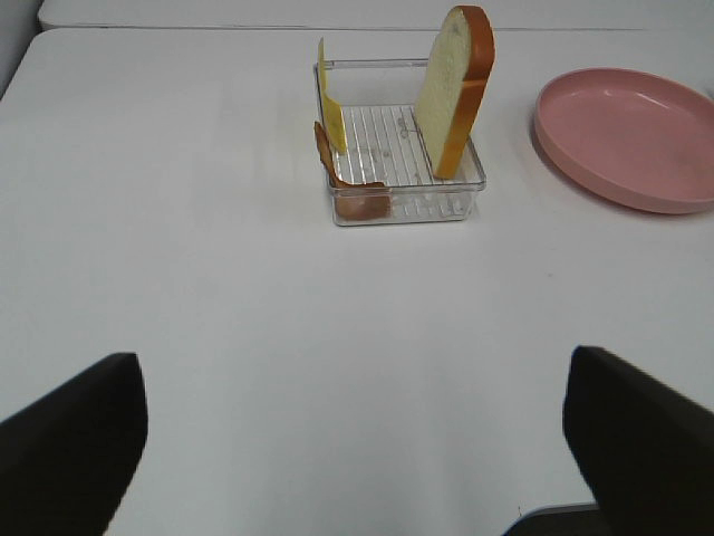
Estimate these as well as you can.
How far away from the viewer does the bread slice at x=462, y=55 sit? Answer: 46 cm
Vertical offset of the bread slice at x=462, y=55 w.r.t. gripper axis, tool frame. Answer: Up 6 cm
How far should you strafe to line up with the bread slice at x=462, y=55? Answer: Right 9 cm
